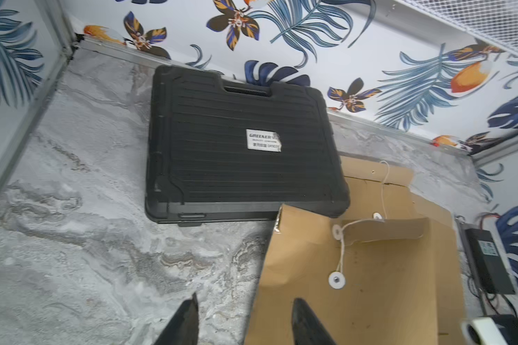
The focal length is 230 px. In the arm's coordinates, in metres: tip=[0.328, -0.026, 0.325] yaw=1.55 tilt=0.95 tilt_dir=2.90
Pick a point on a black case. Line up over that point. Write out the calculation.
Black case: at (212, 180)
Going straight down, the gripper lands at: (187, 305)
Gap right in the image: about 0.017 m
Gap up in the image: about 0.167 m
Image right, in the arm's axes = (cos(yaw), sin(yaw)) = (cos(1.55), sin(1.55)) = (0.021, 1.000)
Image up, in the arm's axes = (-sin(yaw), cos(yaw)) = (-1.000, 0.021)
Move = gap right * image right + gap up * image up = 0.017 * (0.021, 1.000) + 0.167 * (-1.000, 0.021) = (-0.167, 0.021) m
New position = tip + move = (0.328, -0.026) + (-0.167, 0.021) = (0.161, -0.005) m
Length of the move = sqrt((-0.167)^2 + 0.021^2) = 0.168 m
Lined up to begin with (within 0.02 m)? 0.168 >= 0.02, so no
